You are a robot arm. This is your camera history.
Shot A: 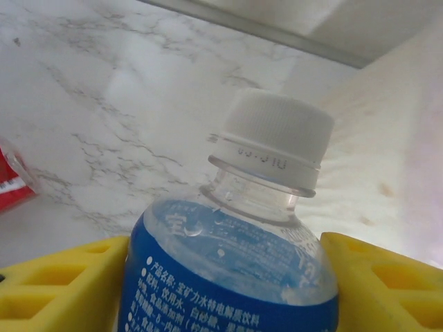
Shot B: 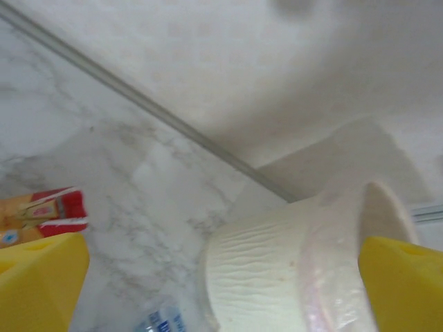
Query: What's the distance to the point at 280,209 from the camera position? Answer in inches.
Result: 17.3in
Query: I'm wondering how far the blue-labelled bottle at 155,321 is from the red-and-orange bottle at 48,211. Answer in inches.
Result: 8.1in
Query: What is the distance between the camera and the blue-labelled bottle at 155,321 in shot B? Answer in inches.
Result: 14.6in
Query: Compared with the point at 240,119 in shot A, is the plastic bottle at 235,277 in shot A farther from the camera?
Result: no
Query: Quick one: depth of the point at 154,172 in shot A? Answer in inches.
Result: 12.4in
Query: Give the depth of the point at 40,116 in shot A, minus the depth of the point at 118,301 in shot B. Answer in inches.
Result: -4.2in
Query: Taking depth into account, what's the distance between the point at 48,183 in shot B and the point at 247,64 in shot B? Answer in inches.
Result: 13.5in
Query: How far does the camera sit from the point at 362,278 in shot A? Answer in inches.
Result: 2.6in
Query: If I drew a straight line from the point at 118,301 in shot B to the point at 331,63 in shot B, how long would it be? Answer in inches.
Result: 18.5in
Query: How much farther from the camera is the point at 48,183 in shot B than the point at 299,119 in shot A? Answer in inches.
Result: 11.4in
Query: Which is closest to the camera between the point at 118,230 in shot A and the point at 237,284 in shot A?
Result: the point at 237,284 in shot A
